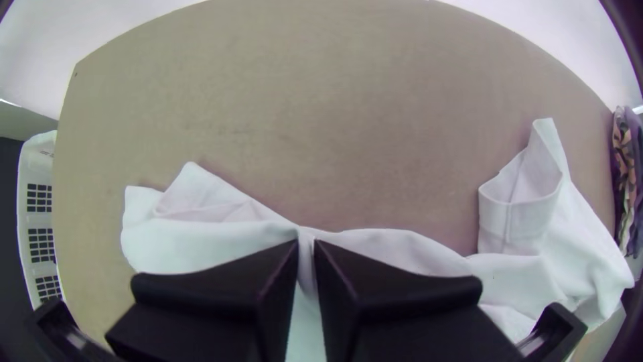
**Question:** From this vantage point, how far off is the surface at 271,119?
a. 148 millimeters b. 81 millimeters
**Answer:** a

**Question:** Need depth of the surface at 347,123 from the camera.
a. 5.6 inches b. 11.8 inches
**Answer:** a

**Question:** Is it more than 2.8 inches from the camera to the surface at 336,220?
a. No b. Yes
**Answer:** b

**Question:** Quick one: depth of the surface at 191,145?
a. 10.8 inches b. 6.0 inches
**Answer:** b

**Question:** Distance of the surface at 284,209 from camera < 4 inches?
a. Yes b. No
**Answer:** b

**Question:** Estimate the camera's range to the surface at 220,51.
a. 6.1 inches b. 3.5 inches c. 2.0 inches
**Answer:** a

